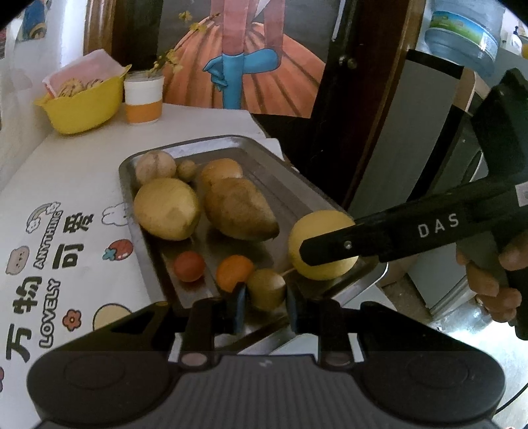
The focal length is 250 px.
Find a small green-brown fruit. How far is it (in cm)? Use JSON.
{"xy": [266, 287], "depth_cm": 14.3}
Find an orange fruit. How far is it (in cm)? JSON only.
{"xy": [234, 271], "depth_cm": 17.0}
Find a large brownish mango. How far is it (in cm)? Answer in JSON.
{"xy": [239, 210], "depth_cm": 19.1}
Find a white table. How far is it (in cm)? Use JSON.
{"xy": [76, 172], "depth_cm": 26.4}
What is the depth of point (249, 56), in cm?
65.2
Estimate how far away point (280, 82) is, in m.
0.748
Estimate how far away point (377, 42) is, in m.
0.599
